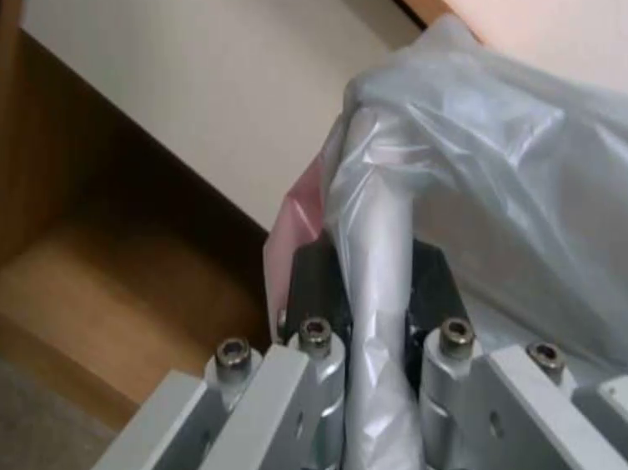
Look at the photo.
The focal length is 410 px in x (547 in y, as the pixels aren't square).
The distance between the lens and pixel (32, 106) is 335 mm.
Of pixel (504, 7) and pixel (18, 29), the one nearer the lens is pixel (18, 29).
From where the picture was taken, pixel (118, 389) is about 420 mm away.
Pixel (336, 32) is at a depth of 241 mm.
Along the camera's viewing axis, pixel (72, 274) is 461 mm out.
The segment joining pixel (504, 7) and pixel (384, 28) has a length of 367 mm.
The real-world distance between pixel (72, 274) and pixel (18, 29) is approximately 241 mm.
